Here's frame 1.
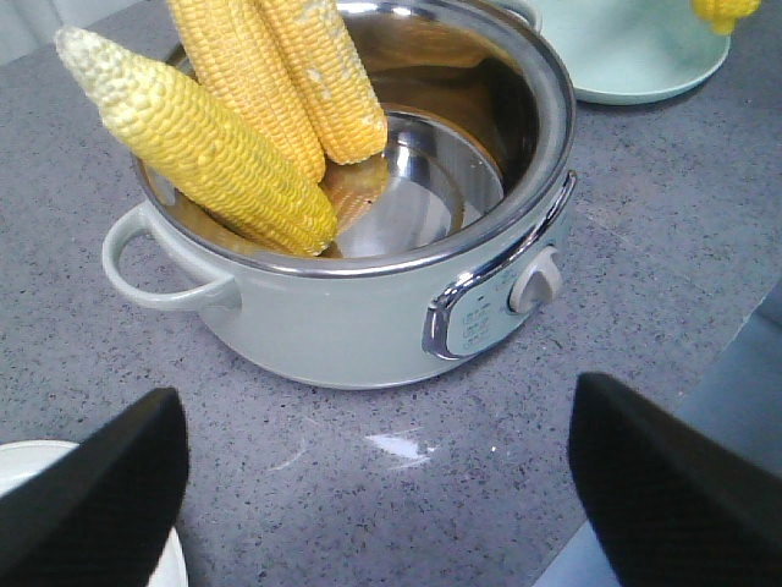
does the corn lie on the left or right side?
left
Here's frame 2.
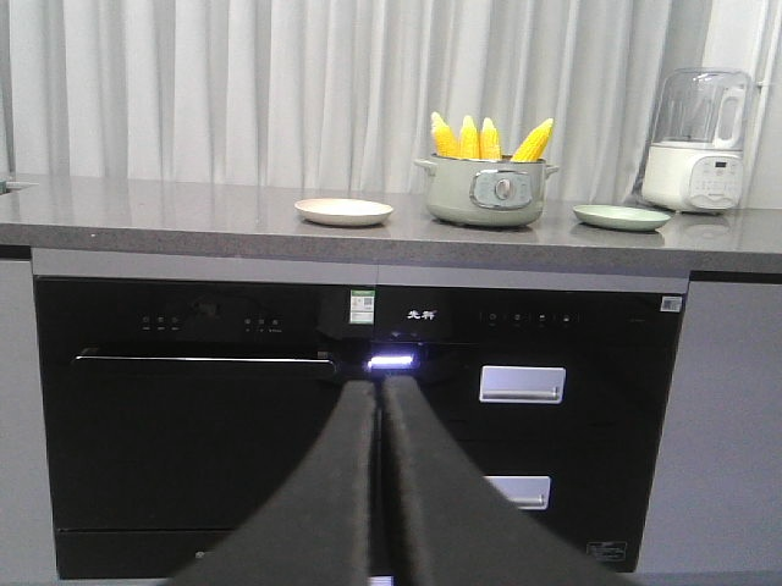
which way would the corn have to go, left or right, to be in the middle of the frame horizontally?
left
